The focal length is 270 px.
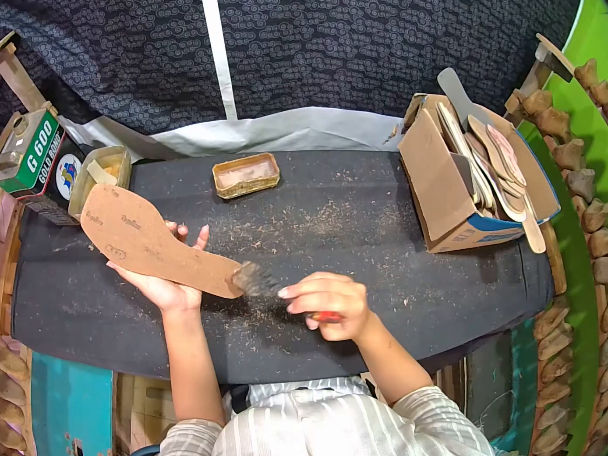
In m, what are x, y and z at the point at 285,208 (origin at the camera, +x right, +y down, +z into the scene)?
(-0.038, -0.040, 0.553)

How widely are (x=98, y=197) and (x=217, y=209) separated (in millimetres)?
288

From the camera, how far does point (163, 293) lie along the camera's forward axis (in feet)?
0.93

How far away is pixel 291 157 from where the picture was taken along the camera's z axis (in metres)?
0.59

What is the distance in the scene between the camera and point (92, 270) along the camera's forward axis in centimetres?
43.6

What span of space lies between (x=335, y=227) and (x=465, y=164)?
11.51 inches

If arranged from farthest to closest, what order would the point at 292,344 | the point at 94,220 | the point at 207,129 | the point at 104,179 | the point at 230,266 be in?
the point at 207,129 → the point at 104,179 → the point at 292,344 → the point at 230,266 → the point at 94,220

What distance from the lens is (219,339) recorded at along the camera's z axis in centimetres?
41.7

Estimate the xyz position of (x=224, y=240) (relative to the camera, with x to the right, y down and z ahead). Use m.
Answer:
(-0.155, 0.025, 0.518)

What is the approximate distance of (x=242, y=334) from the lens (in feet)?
1.40

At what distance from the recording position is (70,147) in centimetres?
41.1

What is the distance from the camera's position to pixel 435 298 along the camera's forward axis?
1.609 ft

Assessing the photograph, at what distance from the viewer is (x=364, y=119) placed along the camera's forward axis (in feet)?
2.50

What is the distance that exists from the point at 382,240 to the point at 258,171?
29.5 centimetres

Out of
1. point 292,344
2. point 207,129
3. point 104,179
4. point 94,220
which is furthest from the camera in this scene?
point 207,129

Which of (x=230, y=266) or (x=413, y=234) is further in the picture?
(x=413, y=234)

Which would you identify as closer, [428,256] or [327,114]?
[428,256]

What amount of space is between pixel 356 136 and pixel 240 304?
0.64 metres

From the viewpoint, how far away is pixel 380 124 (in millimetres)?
781

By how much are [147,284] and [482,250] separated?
68.0 centimetres

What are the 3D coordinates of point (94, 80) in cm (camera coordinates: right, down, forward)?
(-50.6, -38.5, 44.9)

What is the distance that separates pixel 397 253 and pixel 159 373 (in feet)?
1.65

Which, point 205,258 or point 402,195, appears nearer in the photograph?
point 205,258
